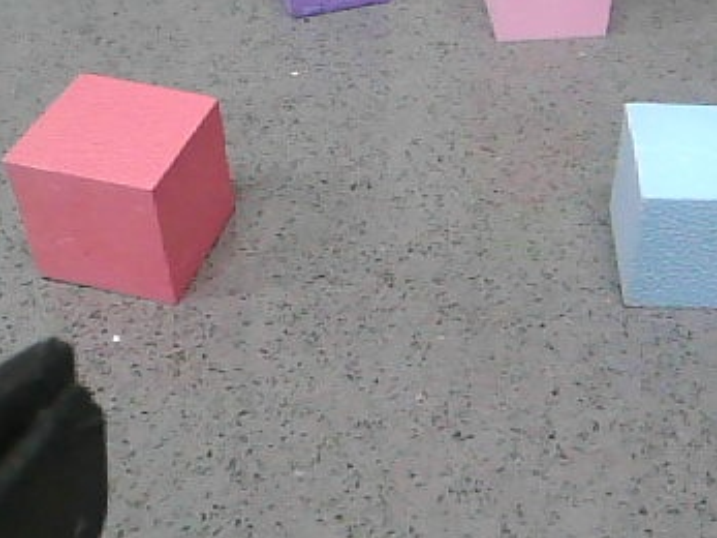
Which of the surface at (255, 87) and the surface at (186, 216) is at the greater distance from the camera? The surface at (255, 87).
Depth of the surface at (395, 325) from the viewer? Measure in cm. About 40.2 centimetres.
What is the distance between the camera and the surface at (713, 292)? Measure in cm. About 39.3 centimetres.
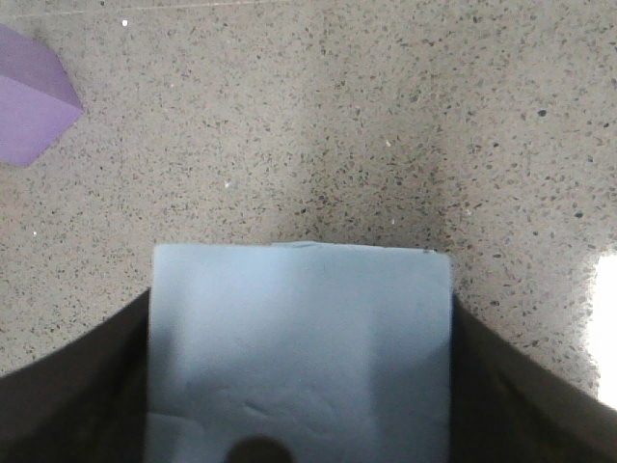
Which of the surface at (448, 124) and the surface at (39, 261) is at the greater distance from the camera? The surface at (39, 261).
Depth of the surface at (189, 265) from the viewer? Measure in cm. About 9.1 centimetres.
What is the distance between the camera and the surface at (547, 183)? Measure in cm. About 20.4 centimetres.
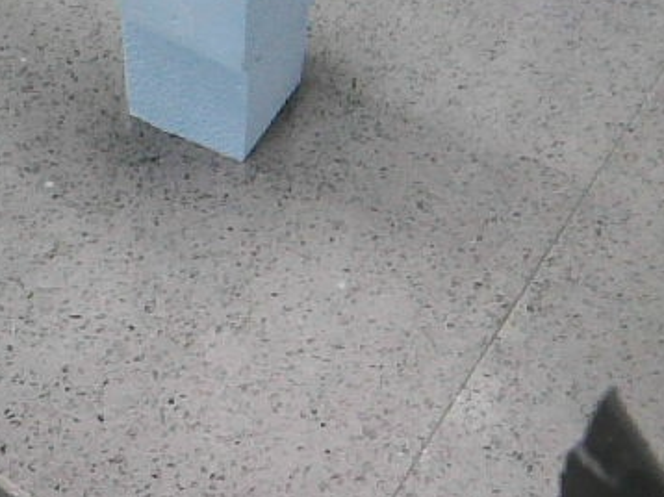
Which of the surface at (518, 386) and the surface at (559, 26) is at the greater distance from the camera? The surface at (559, 26).
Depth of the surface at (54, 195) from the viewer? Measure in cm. About 38.4 centimetres.
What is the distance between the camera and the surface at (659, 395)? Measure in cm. About 36.3 centimetres.
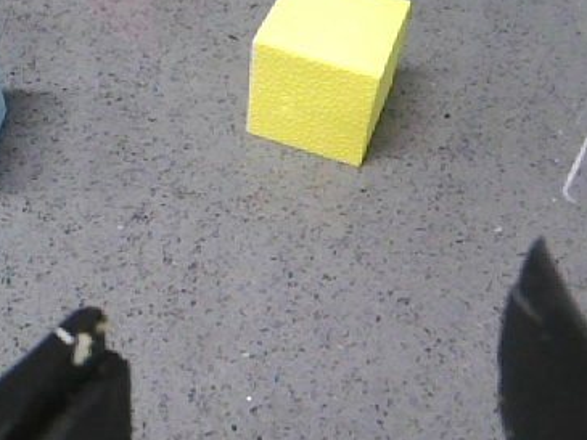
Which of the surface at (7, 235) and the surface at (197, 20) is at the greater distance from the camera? The surface at (197, 20).
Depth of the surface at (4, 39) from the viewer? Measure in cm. About 41.9 centimetres.
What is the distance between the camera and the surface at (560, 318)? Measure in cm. About 10.4 centimetres.
